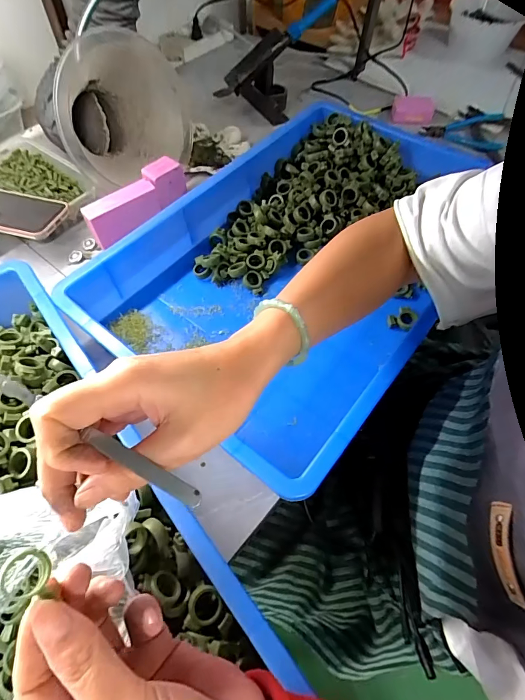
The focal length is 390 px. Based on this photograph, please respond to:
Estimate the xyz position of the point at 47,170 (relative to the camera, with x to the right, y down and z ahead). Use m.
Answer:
(-0.364, -0.304, 0.660)

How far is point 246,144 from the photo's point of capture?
2.456 feet

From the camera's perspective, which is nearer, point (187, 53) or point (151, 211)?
point (151, 211)

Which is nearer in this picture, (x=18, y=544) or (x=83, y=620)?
(x=83, y=620)

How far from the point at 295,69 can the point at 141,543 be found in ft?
3.277

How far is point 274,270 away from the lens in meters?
0.550

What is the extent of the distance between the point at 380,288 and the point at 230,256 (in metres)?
0.271

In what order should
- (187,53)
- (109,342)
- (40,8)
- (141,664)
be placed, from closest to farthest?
(141,664) → (109,342) → (40,8) → (187,53)

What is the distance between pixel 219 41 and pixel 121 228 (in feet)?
2.429

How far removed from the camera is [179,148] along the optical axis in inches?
27.76

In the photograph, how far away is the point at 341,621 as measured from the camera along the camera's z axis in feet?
1.580

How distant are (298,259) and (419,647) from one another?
1.557ft

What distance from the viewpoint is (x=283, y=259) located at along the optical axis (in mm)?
556

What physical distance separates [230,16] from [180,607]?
1219mm

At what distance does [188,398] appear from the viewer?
0.680ft

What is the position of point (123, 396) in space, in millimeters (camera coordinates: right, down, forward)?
(-70, 24, 197)

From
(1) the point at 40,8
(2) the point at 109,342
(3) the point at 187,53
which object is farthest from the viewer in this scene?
(3) the point at 187,53

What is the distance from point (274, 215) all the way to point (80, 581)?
0.512 meters

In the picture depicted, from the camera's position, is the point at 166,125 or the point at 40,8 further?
the point at 40,8

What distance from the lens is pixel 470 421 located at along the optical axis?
14.57 inches

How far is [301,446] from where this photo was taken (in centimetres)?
42.6

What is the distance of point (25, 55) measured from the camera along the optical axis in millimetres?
982

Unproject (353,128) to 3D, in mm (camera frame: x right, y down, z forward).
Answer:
(147, -361, 634)
